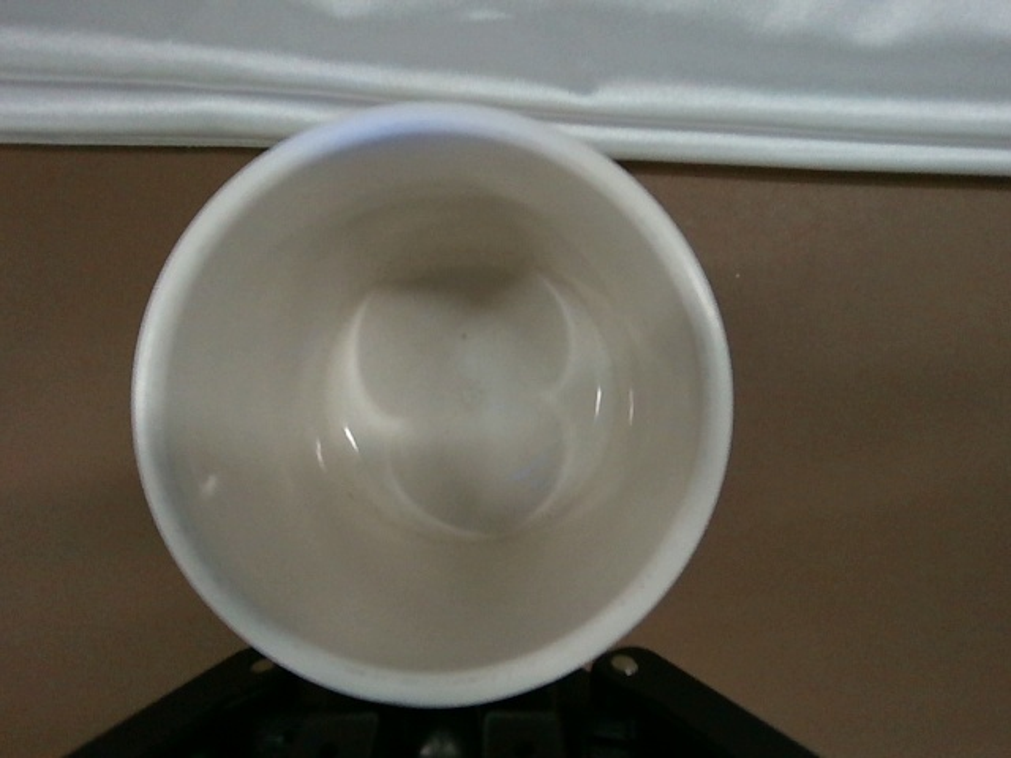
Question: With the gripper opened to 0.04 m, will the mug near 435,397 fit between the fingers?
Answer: No

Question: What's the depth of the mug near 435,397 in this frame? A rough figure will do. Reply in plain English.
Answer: The mug near 435,397 is at a depth of 7 in.

